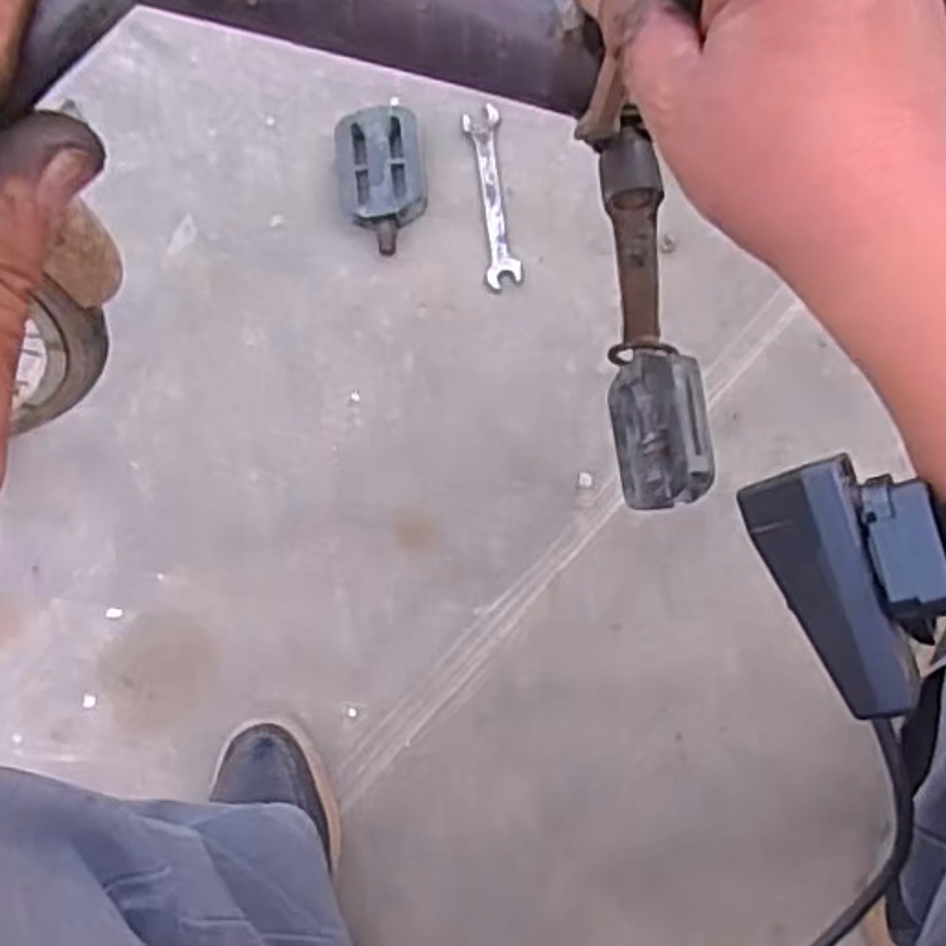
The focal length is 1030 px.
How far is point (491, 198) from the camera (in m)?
0.81
